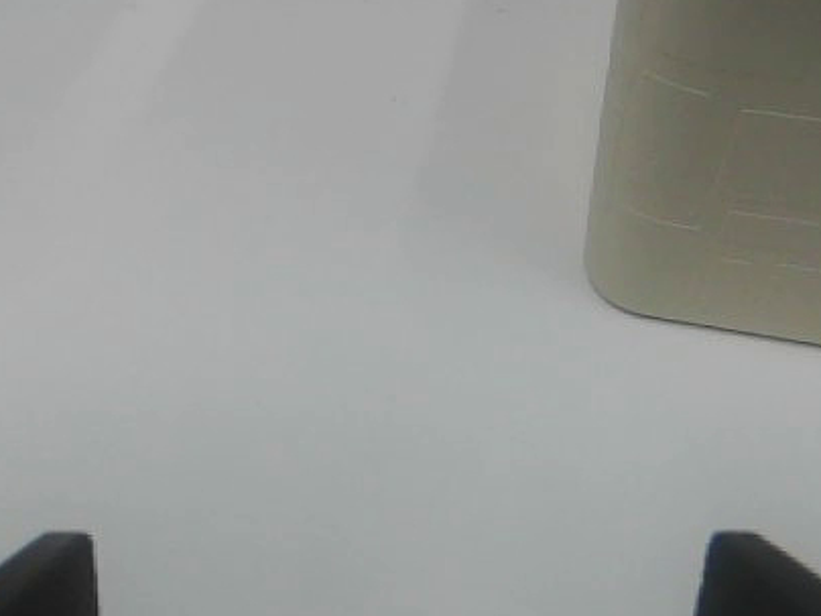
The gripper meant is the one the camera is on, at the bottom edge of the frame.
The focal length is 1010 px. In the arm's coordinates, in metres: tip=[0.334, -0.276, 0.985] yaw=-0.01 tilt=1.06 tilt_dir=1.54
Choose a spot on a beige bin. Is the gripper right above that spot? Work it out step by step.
Beige bin: at (801, 196)
Where the gripper would land: below the image
Gap right in the image ≈ 0.165 m
Gap up in the image ≈ 0.235 m
Image right, in the arm's axes = (cos(yaw), sin(yaw)) = (cos(-0.01), sin(-0.01)) = (1.000, -0.010)
Image up, in the arm's axes = (-sin(yaw), cos(yaw)) = (0.010, 1.000)
Move = gap right × image right + gap up × image up = 0.165 × (1.000, -0.010) + 0.235 × (0.010, 1.000) = (0.167, 0.233) m
Goal = tip + move = (0.334, -0.276) + (0.167, 0.233) = (0.501, -0.043) m
Distance to move = √(0.167² + 0.233²) = 0.287 m
Lined up (within 0.02 m)? 0.287 ≥ 0.02, so no
